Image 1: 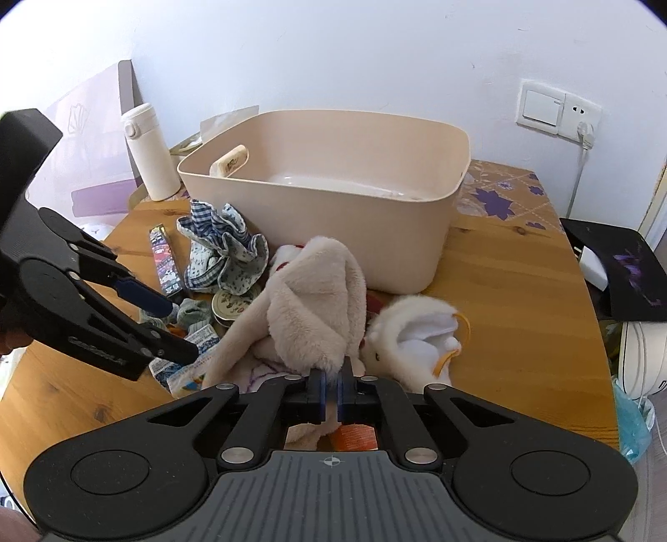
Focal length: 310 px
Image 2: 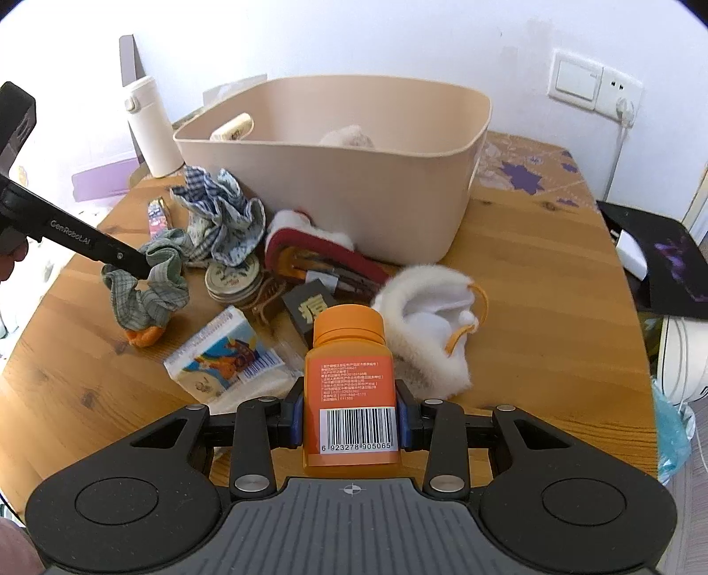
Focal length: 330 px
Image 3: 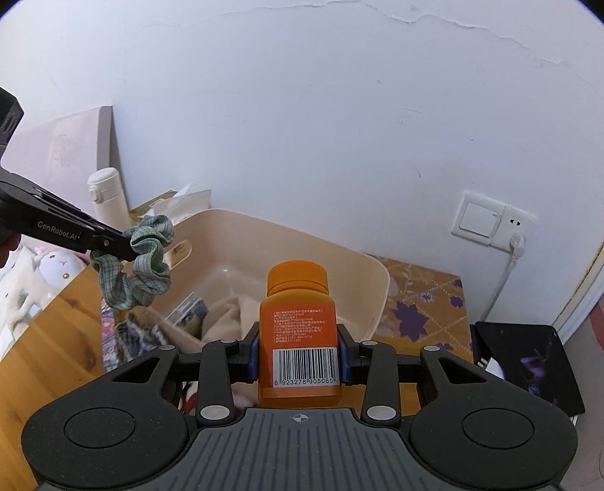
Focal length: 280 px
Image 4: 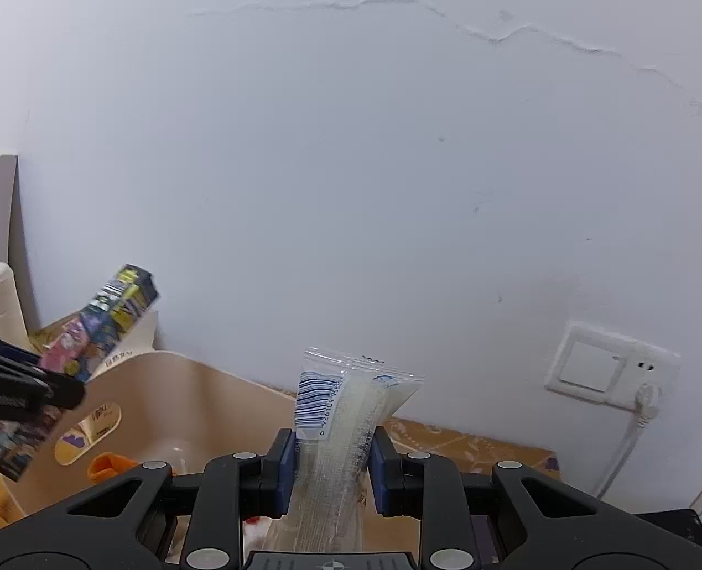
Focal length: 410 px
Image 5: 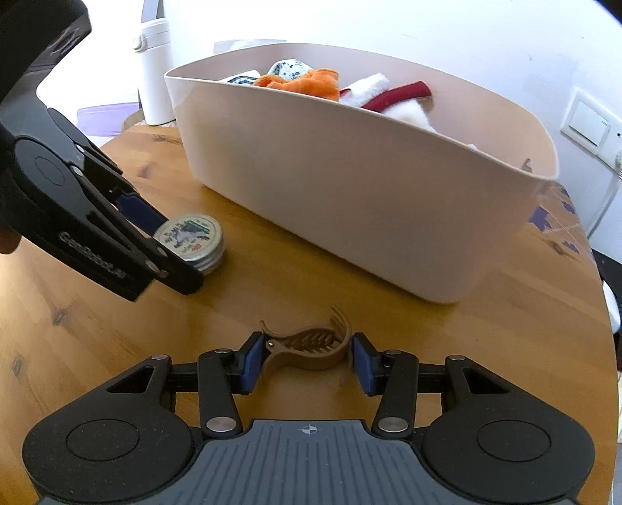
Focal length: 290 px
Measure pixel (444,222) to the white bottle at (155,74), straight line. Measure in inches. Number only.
17.0
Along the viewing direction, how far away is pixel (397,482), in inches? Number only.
1.6
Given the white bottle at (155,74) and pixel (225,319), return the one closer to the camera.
pixel (225,319)
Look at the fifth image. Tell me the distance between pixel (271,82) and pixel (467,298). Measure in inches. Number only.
7.8
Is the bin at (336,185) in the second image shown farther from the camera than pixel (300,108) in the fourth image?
no
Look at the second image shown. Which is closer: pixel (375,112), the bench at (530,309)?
bench at (530,309)
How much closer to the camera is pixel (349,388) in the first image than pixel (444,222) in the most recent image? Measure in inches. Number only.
1.0
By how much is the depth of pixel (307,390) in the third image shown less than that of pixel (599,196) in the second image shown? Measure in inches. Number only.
13.9
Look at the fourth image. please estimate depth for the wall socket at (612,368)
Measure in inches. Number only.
15.6
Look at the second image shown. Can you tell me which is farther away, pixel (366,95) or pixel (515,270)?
pixel (366,95)
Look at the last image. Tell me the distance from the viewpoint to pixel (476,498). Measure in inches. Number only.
1.3
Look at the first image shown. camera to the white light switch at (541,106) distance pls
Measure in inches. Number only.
14.1
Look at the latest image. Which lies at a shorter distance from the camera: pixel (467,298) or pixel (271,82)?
pixel (271,82)
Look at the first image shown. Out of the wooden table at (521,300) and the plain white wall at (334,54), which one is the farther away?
plain white wall
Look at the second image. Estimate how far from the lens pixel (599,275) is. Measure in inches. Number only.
10.2
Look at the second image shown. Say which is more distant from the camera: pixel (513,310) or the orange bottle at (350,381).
pixel (513,310)
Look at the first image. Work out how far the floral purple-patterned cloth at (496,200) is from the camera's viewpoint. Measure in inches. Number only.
15.5
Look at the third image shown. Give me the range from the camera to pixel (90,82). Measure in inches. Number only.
17.9
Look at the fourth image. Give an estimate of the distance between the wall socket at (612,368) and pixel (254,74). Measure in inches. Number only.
19.3
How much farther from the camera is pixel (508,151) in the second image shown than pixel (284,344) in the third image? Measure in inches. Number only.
11.8
